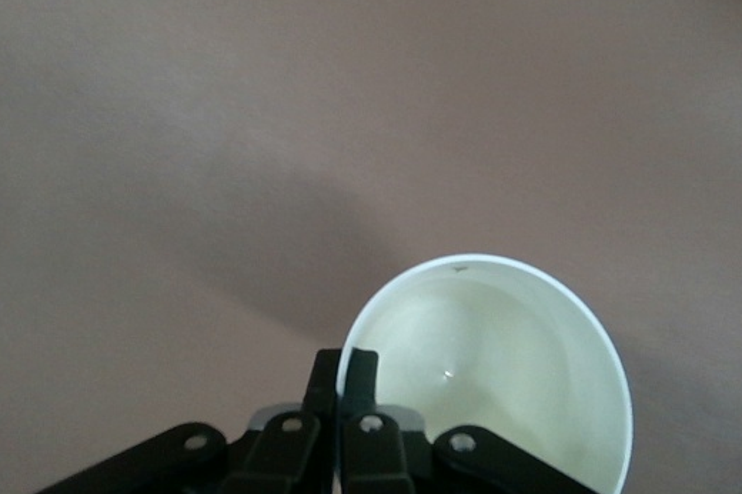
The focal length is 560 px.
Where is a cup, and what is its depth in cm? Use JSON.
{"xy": [484, 343], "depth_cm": 19.0}
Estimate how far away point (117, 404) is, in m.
0.29
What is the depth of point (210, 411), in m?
0.29
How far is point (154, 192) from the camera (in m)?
0.30
